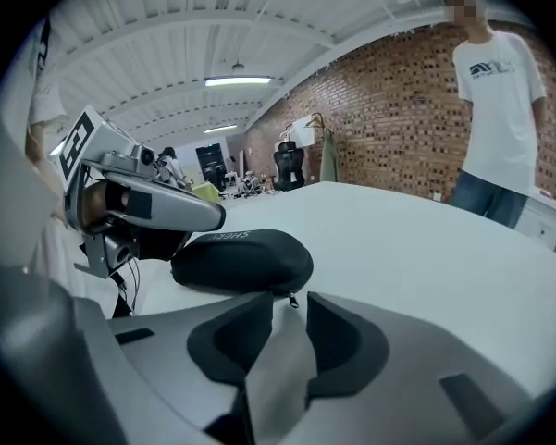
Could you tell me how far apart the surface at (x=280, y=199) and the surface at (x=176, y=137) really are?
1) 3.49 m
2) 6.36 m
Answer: 2)
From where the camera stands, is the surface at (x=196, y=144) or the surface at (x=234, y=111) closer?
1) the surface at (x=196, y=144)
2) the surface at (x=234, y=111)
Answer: 2)
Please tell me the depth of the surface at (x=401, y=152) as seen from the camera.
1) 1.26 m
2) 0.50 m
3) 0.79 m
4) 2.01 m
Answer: 1)
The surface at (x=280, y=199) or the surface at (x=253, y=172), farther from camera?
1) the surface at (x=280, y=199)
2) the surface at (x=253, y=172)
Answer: 2)
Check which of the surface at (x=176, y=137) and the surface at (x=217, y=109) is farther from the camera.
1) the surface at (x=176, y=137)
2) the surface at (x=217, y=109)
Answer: 1)
